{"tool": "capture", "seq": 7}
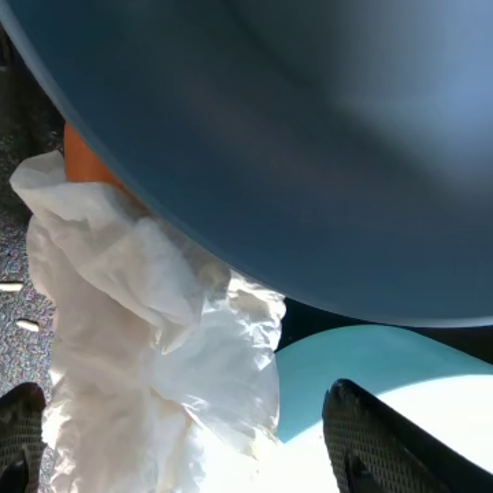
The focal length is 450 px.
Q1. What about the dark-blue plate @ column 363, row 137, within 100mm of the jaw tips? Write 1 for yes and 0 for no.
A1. 1

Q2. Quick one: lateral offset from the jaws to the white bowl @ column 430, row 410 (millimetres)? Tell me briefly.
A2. 60mm to the right.

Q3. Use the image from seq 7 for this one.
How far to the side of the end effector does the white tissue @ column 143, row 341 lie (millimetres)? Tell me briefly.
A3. About 7mm to the left, I think.

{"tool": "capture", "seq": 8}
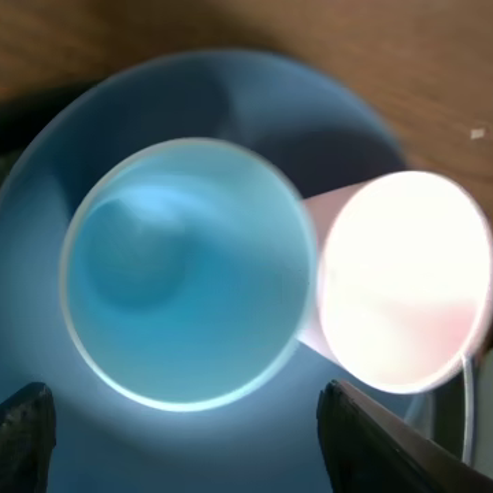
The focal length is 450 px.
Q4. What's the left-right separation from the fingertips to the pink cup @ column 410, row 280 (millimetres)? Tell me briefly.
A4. Roughly 78mm to the right for the pink cup @ column 410, row 280.

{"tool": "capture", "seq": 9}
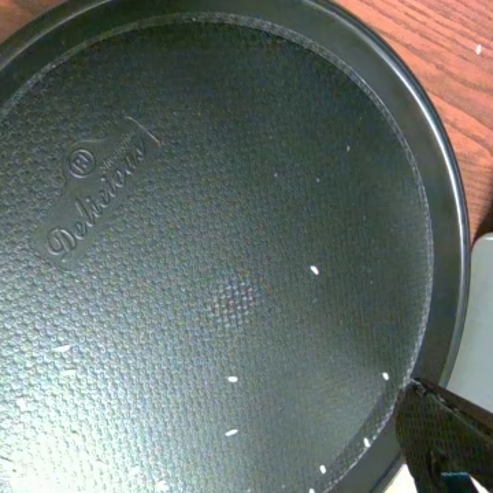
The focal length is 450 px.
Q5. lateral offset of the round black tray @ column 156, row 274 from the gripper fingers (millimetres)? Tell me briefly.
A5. Around 17mm to the left.

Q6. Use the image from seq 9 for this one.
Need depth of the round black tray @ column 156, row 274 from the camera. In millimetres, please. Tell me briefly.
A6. Roughly 248mm from the viewpoint.

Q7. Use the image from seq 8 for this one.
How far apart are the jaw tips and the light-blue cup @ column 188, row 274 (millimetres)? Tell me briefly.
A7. The gap is 106mm.

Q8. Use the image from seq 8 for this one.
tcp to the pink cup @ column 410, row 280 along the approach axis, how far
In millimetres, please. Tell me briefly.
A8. Approx. 62mm.

